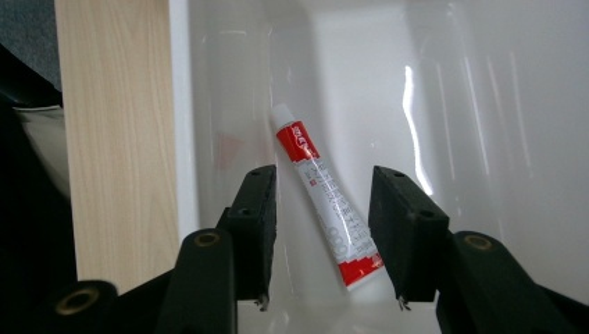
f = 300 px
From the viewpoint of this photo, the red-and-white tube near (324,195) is 20.4 cm away.
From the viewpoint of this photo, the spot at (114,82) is 25.0 cm away.
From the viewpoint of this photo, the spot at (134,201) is 23.7 cm away.
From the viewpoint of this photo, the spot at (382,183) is 9.3 cm away.
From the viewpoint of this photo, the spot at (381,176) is 9.5 cm away.
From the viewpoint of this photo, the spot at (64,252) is 30.6 cm away.
